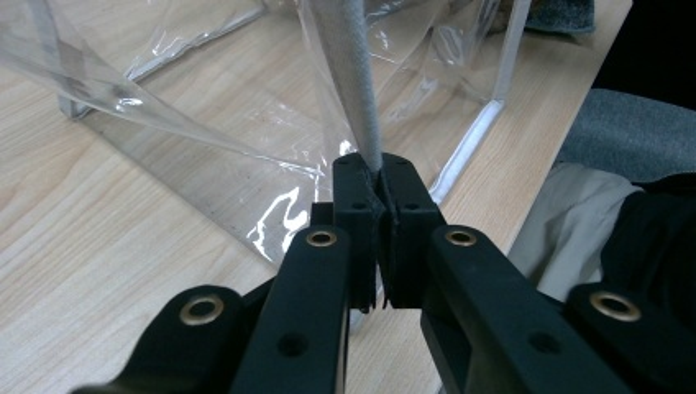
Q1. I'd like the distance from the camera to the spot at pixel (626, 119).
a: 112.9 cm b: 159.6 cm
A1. a

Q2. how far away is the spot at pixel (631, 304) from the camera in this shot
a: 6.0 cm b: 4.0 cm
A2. a

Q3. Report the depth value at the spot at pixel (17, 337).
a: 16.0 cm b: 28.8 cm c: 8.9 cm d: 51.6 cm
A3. a

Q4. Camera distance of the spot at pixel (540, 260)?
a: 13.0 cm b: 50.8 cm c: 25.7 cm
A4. c

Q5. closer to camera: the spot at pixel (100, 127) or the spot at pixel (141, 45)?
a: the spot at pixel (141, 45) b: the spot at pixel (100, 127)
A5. b

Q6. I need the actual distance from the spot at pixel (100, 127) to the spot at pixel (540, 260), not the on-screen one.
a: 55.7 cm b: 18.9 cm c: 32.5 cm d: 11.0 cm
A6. c

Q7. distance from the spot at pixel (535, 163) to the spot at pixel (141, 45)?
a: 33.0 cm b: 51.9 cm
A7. a

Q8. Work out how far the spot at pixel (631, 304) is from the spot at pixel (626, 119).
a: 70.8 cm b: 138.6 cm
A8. b

